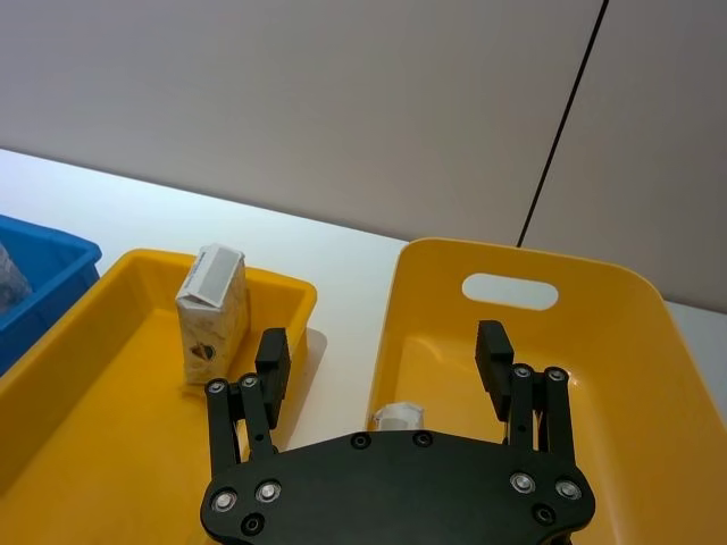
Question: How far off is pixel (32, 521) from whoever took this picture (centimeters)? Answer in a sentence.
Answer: From where the picture was taken, pixel (32, 521) is about 29.5 cm away.

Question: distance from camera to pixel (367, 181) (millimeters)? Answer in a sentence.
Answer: Pixel (367, 181) has a depth from the camera of 531 mm.

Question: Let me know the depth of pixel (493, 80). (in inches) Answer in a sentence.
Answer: The camera is separated from pixel (493, 80) by 16.6 in.

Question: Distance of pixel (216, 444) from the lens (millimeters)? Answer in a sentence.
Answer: Measured from the camera, pixel (216, 444) is 138 mm away.

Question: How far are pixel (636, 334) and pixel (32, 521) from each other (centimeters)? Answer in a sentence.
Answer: From pixel (636, 334) to pixel (32, 521) it is 45.4 cm.

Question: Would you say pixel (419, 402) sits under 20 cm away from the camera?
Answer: no

